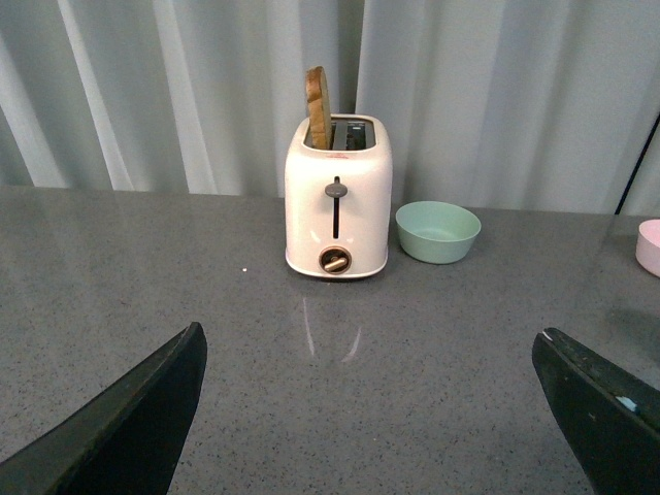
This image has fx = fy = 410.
Going by the picture, should the pink bowl @ (650, 229) be shifted right or left to make it less off-centre?
A. left
B. right
A
If the camera had to dodge the pink bowl @ (650, 229), which way should it dodge, left or right?
A. left
B. right
A
